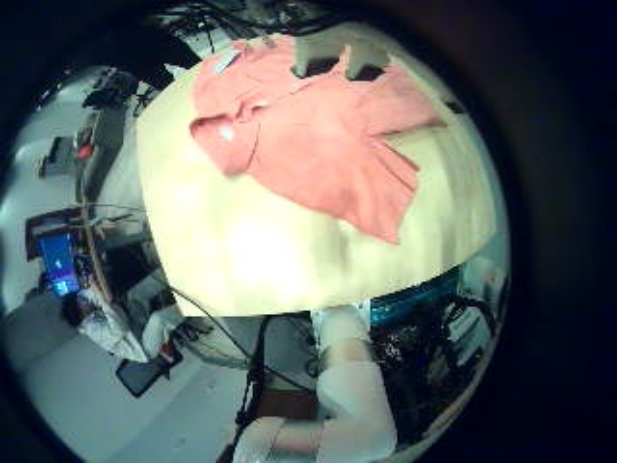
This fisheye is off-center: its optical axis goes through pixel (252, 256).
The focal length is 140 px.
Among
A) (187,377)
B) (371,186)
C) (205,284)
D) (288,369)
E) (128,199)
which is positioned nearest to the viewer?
(371,186)

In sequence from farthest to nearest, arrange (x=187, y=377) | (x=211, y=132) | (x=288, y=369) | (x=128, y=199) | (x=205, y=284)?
(x=128, y=199) → (x=187, y=377) → (x=288, y=369) → (x=205, y=284) → (x=211, y=132)

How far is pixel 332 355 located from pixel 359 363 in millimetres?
41

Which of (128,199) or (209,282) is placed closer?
(209,282)

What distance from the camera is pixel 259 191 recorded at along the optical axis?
0.795 ft

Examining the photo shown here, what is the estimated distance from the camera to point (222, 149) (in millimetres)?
241

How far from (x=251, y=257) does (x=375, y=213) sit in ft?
0.738

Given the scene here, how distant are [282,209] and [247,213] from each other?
0.064 metres

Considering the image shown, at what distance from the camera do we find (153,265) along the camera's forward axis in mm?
1567

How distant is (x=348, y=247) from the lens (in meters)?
0.213

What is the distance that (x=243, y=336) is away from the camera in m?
0.658

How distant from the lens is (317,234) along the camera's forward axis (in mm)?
227

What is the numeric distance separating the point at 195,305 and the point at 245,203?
286mm

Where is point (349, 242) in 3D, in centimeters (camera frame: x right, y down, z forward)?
(16.1, -2.4, 21.0)

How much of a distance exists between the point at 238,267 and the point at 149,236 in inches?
43.50

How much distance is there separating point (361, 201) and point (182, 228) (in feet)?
1.195

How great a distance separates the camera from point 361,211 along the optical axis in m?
0.174

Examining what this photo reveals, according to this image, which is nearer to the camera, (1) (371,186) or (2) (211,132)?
(1) (371,186)

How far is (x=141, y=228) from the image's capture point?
150.9 cm

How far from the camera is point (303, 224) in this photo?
231mm

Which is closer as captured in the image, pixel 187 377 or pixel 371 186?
pixel 371 186

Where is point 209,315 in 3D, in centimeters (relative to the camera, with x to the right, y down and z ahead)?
(-10.8, 14.7, 33.7)

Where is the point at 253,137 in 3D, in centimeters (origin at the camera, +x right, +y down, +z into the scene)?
(0.2, -21.2, 21.1)
